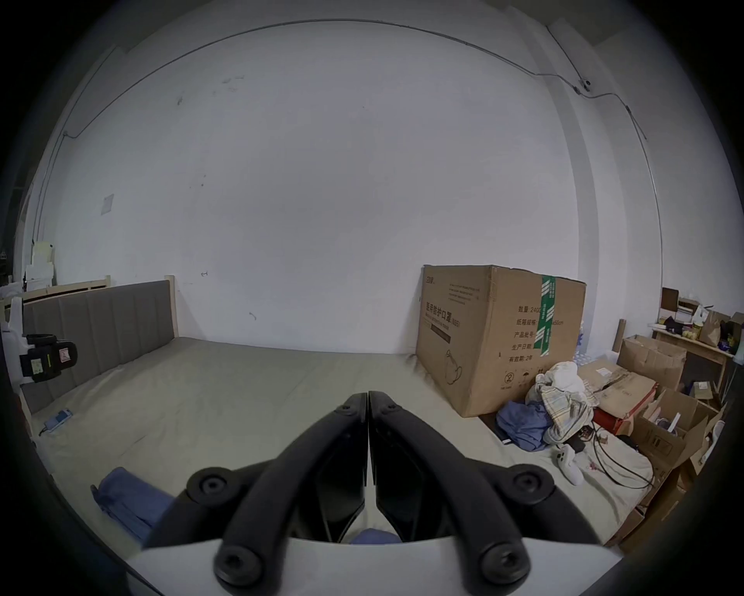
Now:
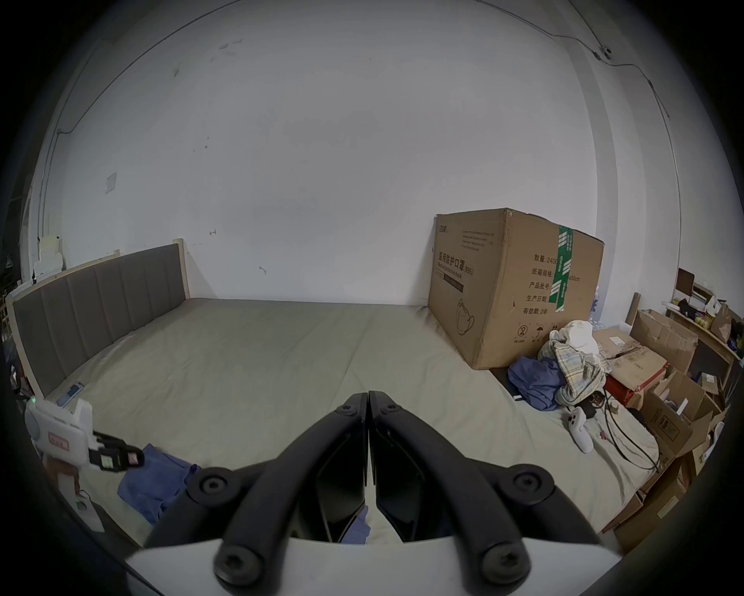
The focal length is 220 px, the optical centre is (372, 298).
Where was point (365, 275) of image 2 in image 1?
[354, 325]
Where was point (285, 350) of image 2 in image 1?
[276, 401]
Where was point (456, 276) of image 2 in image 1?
[443, 327]
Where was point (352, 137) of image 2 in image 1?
[343, 188]
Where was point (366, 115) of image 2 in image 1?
[358, 166]
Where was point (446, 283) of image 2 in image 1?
[433, 333]
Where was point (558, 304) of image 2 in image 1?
[543, 349]
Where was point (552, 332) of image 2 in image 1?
[538, 375]
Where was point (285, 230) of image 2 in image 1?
[276, 278]
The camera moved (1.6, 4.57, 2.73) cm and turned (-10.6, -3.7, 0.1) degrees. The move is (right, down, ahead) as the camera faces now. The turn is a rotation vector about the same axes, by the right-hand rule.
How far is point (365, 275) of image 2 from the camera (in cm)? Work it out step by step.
Match in image 1: (354, 325)
Lens distortion: small
Corrected for the turn = (354, 325) rotated by (10.6, 3.7, -0.1) degrees = (368, 284)
Parallax in y = 284 - 275 = 9 px, too small to triangulate
Estimated depth ≈ 116.0 cm
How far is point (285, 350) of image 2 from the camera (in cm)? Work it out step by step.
Match in image 1: (276, 401)
Lens distortion: too large to triangulate
Estimated depth ≈ 69.0 cm
